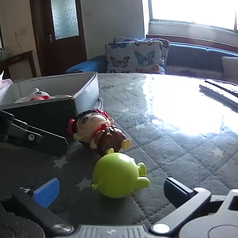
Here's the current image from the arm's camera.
### From the camera's point of view, which is nearer: the box at 57,103 or the round toy at 116,176?
The round toy.

### What width must the gripper clear to close on the round toy at 116,176? Measure in m.
0.057 meters.

### Find the distance between the quilted table cover at 190,153 and the camera. Measure in m.
0.236 meters.

### Let me know the depth of the doll at 100,130. Measure in m.
0.226 meters.

